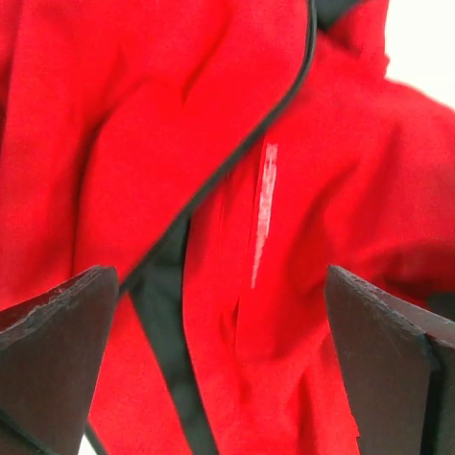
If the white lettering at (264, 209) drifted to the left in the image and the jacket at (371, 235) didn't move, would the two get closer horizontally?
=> no
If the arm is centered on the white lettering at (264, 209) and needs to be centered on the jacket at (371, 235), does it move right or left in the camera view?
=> right
